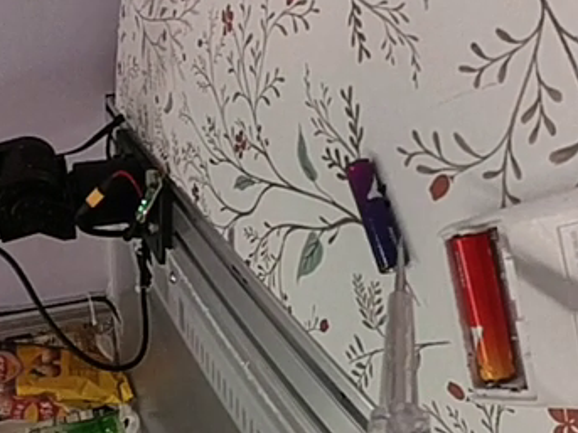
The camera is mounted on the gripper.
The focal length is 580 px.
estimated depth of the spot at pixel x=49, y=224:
18.9 inches
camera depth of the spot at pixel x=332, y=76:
9.3 inches
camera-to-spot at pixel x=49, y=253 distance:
29.5 inches
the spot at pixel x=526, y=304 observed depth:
5.3 inches
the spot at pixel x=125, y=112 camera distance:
24.1 inches
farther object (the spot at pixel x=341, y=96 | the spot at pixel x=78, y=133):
the spot at pixel x=78, y=133
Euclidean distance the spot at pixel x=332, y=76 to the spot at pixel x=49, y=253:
24.7 inches
